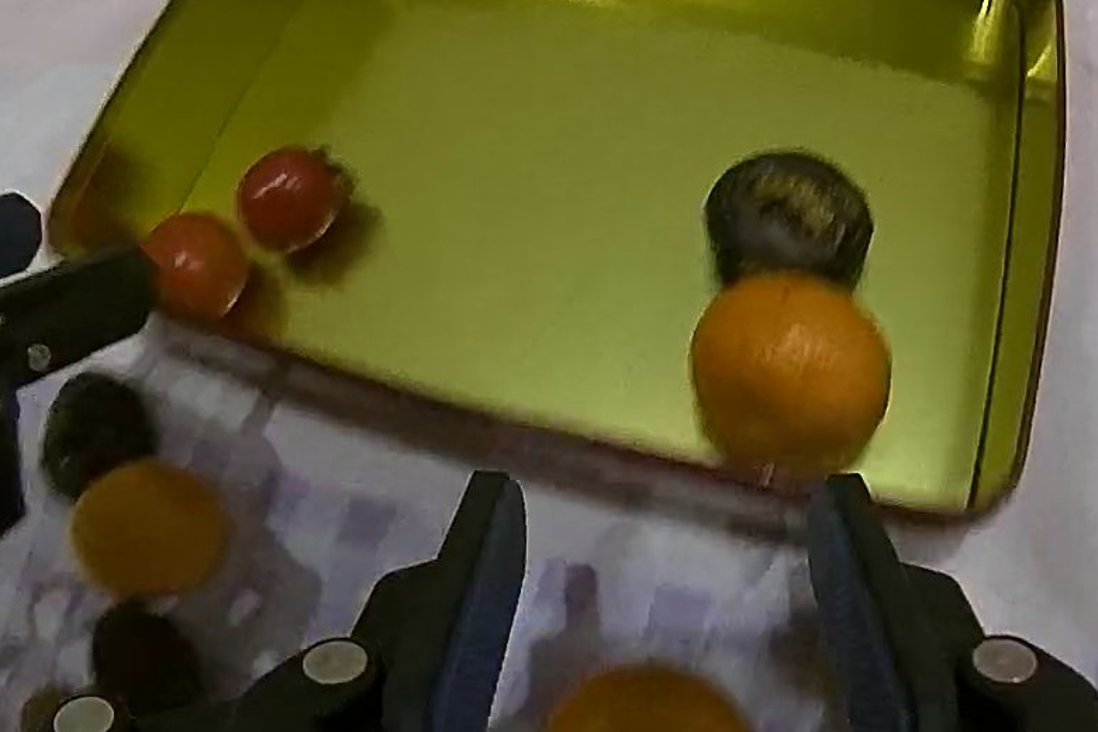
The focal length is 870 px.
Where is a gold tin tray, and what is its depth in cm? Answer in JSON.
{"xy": [529, 16], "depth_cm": 26.1}
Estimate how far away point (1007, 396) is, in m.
0.167
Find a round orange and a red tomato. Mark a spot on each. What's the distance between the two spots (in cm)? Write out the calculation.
Round orange: pixel (789, 365), depth ≈ 16.4 cm
Red tomato: pixel (296, 193), depth ≈ 21.3 cm
Difference across the image ≈ 12.6 cm
Depth difference = 21.3 − 16.4 = 4.9 cm
Distance = √(difference across the image² + depth difference²) = √(12.6² + 4.9²) = 13.5 cm
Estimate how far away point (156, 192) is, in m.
0.229
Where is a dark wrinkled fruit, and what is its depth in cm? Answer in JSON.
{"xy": [100, 428], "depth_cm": 19.1}
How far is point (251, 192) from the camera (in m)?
0.212
